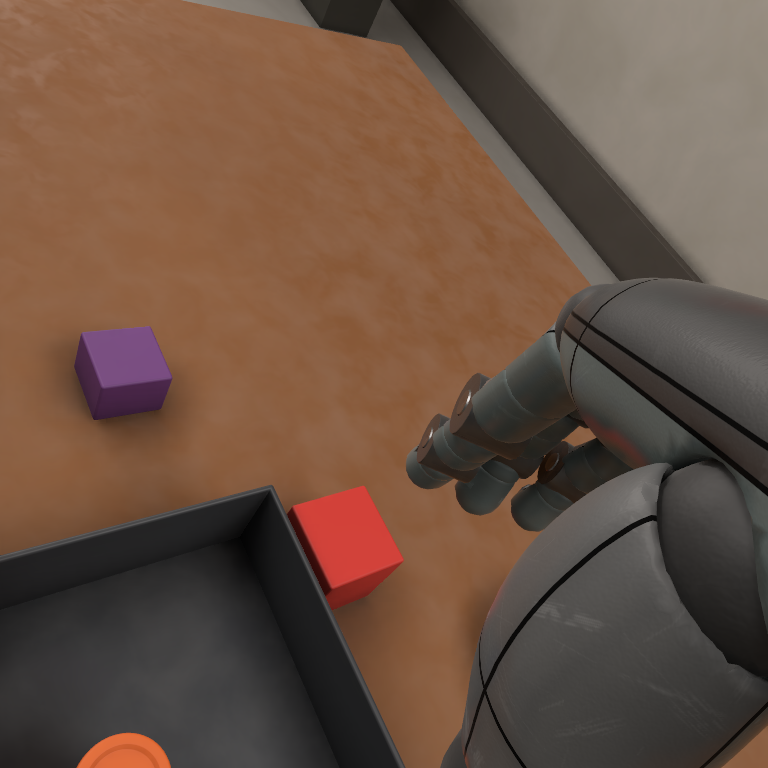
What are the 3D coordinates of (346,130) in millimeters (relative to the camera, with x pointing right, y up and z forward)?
(-49, 328, 906)

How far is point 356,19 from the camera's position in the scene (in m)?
3.002

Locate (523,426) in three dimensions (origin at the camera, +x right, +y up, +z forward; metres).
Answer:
(0.035, -0.011, 0.174)

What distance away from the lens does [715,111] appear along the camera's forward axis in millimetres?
2425

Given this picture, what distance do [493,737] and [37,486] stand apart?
0.425 metres

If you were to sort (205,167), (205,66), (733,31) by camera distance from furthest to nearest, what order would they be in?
1. (733,31)
2. (205,66)
3. (205,167)

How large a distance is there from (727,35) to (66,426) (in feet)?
8.601

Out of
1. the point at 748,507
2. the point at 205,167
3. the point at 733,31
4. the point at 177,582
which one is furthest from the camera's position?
the point at 733,31

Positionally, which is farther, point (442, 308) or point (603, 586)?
point (442, 308)

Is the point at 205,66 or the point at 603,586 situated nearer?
the point at 603,586

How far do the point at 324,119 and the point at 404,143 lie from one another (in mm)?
119

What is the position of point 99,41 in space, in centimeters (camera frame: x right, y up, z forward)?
(-31.8, 38.3, 78.3)

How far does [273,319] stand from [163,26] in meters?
0.477

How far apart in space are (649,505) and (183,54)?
0.906 m

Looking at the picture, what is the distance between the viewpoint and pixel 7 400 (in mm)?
476

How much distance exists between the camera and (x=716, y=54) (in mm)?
2396

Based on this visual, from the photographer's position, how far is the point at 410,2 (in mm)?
3404

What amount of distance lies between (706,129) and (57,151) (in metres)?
2.408

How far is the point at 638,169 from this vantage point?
8.777 feet

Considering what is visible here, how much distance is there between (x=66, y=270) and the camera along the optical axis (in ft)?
1.856

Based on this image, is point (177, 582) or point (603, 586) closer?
point (603, 586)

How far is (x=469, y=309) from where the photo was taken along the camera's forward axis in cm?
78.2

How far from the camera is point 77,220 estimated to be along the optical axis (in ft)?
1.982
